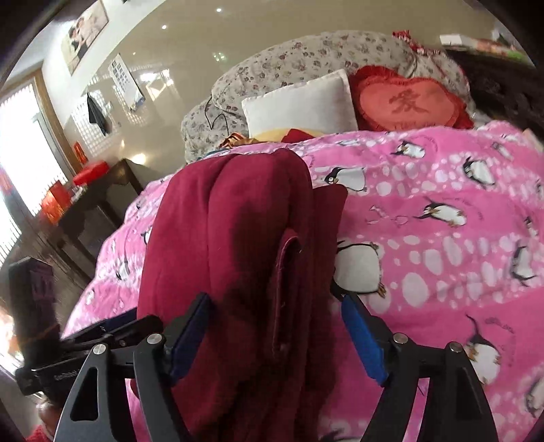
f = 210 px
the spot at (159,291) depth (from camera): 15.1 cm
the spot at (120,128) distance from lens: 119.4 cm
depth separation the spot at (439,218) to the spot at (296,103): 43.4 cm
